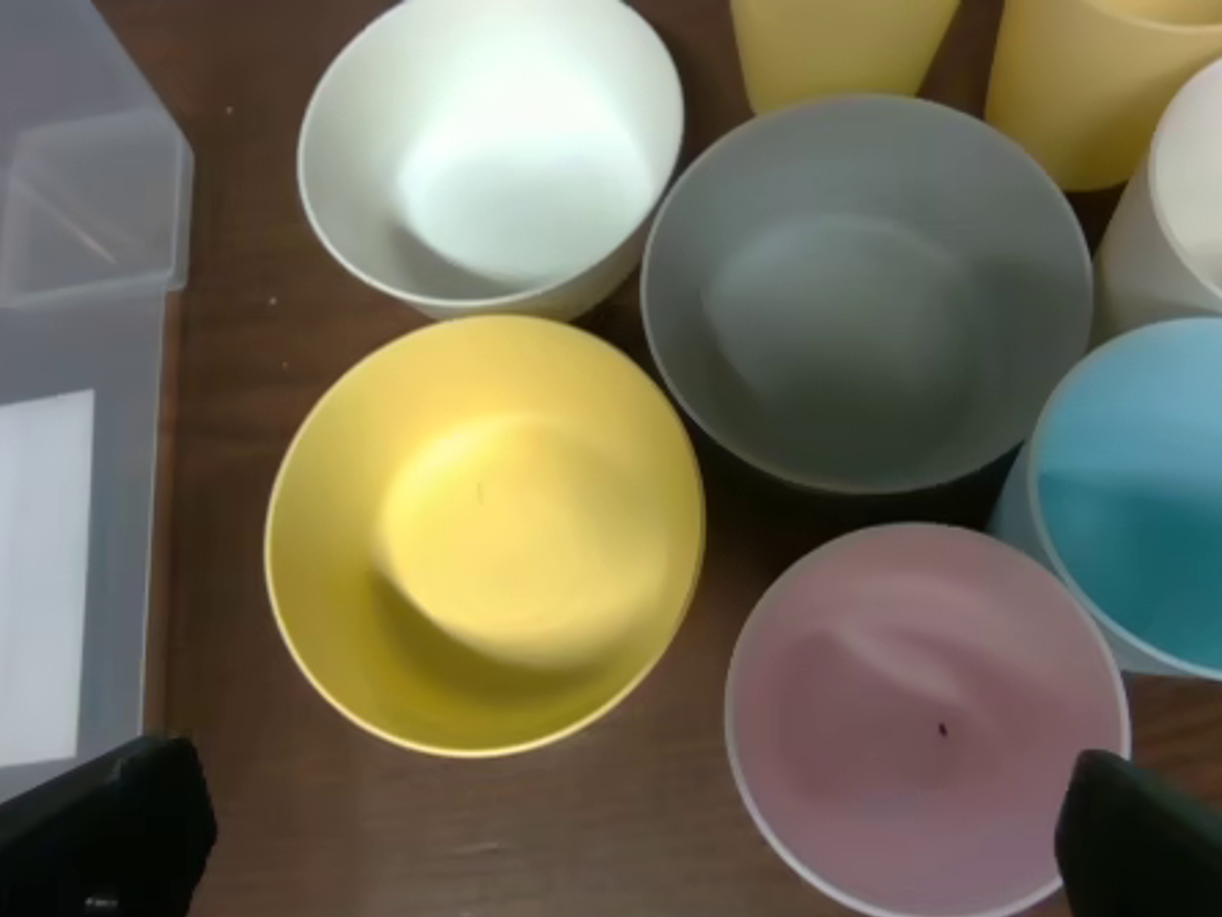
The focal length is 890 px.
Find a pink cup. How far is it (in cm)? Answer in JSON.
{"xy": [924, 685], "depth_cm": 24.9}
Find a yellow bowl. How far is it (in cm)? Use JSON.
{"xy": [484, 534], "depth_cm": 27.8}
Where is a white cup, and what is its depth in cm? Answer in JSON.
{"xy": [492, 133], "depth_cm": 31.6}
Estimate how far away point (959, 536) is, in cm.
18.1
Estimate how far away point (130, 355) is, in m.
0.309
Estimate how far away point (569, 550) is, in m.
0.274
